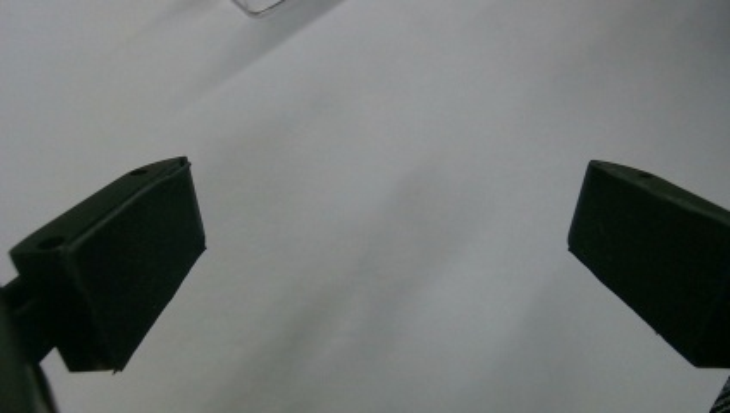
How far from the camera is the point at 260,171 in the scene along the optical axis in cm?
18.4

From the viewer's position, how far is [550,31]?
228 millimetres

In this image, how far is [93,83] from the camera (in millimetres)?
204

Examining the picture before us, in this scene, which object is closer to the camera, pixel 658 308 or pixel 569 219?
pixel 658 308

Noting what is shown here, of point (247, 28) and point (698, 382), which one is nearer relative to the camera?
point (698, 382)

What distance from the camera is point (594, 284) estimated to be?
0.165m

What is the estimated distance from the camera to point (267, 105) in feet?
0.657

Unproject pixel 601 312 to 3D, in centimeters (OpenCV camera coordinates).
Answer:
(10.3, 4.6, 16.0)

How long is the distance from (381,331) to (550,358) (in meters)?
0.070

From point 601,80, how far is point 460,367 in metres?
0.181

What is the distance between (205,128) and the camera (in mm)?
193

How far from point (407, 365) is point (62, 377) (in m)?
0.134

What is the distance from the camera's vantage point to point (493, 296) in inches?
6.37

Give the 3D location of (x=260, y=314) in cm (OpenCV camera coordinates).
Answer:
(-4.3, 4.5, 15.6)

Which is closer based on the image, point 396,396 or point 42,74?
point 396,396

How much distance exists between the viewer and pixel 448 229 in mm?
174

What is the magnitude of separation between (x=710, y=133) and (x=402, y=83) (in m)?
0.168

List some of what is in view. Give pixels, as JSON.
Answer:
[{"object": "clear box", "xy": [259, 6]}]
